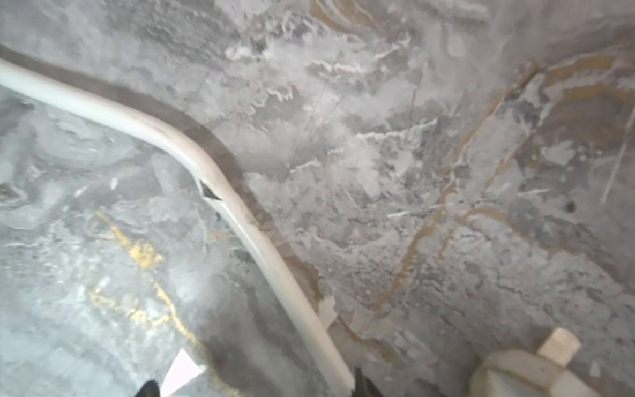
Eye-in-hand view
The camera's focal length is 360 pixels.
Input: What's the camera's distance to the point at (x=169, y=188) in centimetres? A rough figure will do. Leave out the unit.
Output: 11
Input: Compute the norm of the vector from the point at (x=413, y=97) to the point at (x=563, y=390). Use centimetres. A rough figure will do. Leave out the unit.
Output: 8
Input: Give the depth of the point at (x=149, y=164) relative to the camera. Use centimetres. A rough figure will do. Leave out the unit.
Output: 11
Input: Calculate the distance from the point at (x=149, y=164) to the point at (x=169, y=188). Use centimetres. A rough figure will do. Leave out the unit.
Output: 1
